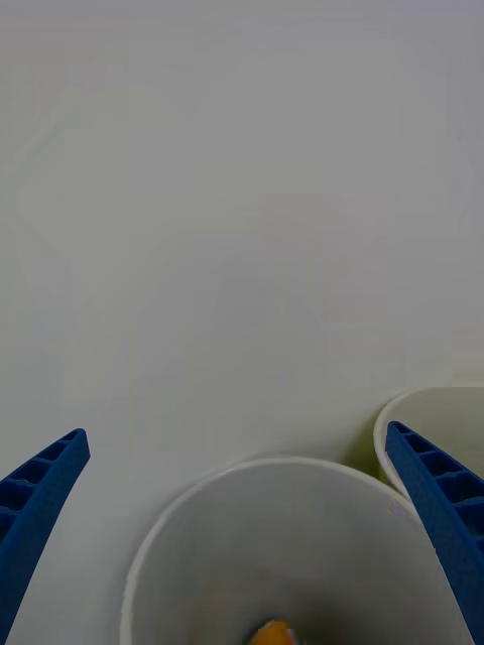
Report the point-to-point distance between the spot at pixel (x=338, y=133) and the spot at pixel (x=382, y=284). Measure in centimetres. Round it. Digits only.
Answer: 13
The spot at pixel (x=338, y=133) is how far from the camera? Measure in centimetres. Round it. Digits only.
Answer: 29
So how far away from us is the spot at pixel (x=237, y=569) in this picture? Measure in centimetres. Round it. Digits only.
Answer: 34
